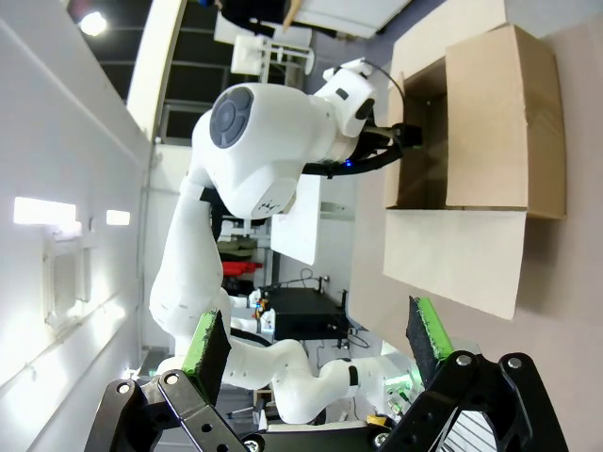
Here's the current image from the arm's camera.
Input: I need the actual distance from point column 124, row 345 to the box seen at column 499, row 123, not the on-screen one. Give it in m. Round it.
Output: 4.74
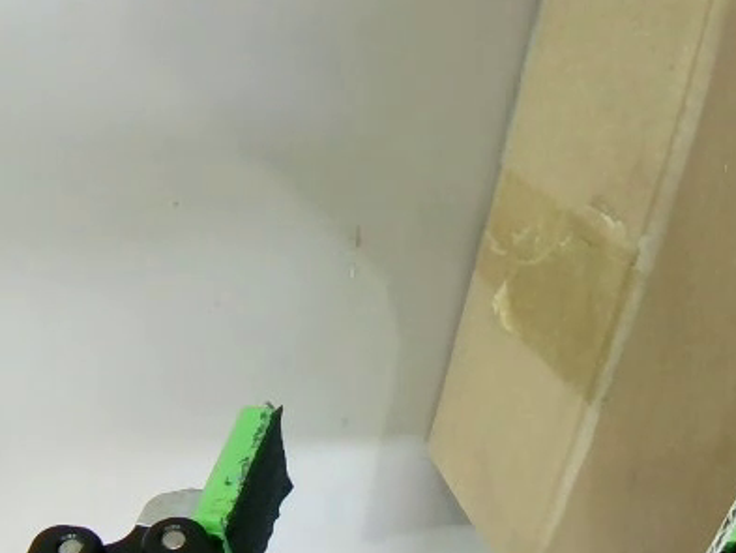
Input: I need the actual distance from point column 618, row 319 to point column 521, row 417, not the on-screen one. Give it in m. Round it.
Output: 0.07
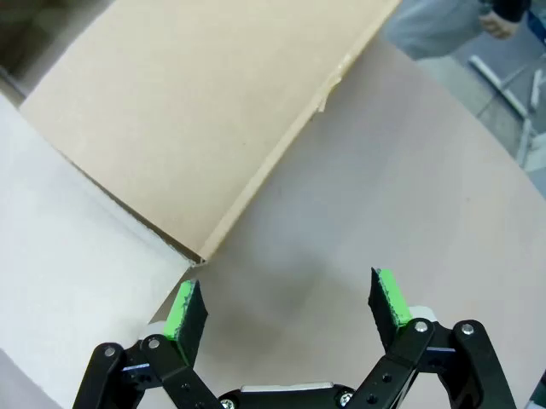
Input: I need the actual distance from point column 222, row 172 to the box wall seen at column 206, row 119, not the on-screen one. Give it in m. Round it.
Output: 0.03
